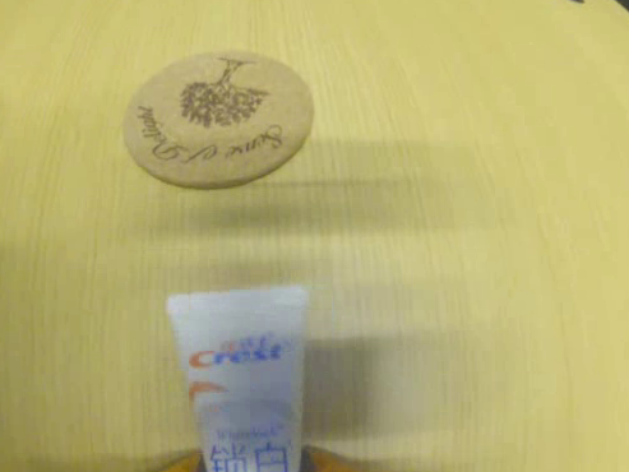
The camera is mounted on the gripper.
Would you say the coaster @ [217, 119] sits under 120 mm away from the camera?
=> nope
the surface at [17, 126] further than 500 mm from cam
=> nope
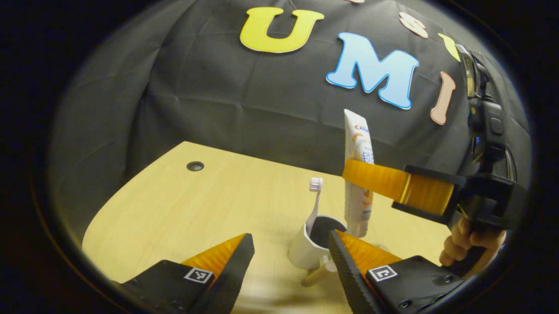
Would you say the cup @ [306, 246] sits under 300 mm away from the camera?
=> yep
the counter @ [206, 208] further than 200 mm from cam
=> yep
